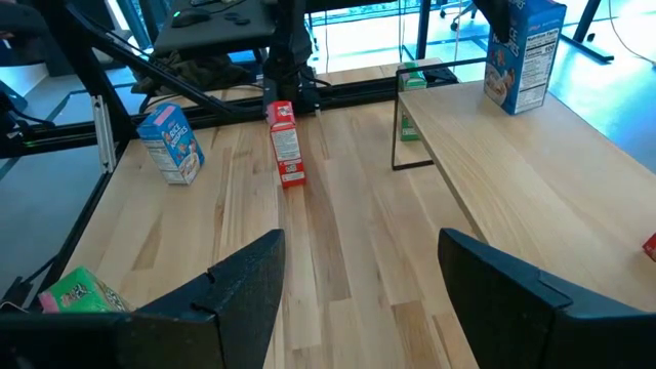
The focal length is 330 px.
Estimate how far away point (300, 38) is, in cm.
61.2
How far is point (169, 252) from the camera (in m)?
0.491
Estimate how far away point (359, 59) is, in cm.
290.8
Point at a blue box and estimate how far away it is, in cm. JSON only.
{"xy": [520, 57], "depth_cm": 37.5}
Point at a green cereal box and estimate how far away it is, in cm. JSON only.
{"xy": [78, 295], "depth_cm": 30.7}
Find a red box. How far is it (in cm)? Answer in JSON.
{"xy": [281, 119], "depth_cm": 50.0}
